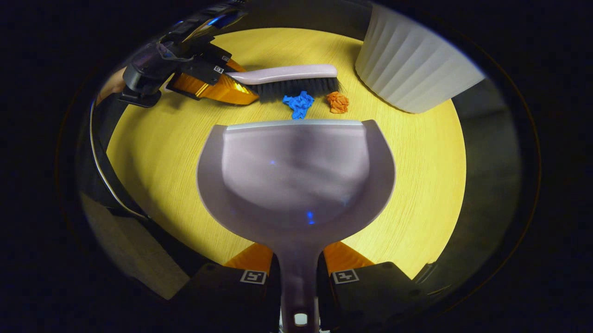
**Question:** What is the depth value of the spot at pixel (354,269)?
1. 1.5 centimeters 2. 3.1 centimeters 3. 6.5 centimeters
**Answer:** 3

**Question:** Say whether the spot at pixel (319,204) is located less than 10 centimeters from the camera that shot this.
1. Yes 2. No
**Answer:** 2

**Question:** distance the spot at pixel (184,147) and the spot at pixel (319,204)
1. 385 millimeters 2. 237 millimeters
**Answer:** 2

